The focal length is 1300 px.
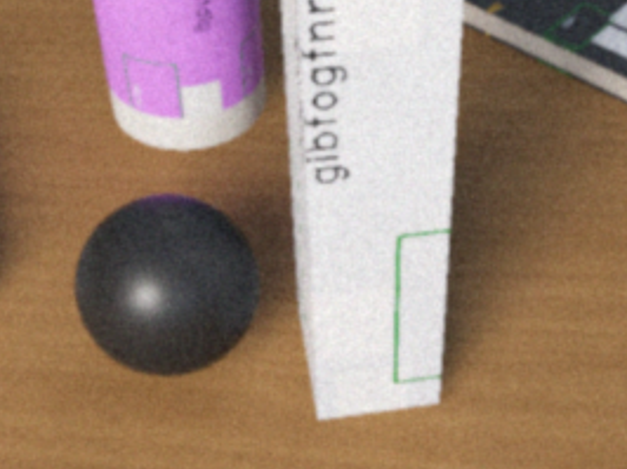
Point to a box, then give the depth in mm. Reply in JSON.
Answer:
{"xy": [371, 57], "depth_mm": 308}

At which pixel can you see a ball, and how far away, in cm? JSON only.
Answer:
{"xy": [168, 286], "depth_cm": 37.9}

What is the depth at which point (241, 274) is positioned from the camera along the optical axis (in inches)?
15.43

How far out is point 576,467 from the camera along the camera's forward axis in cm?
38.7

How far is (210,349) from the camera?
0.39 metres

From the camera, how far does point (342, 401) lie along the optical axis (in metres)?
0.40
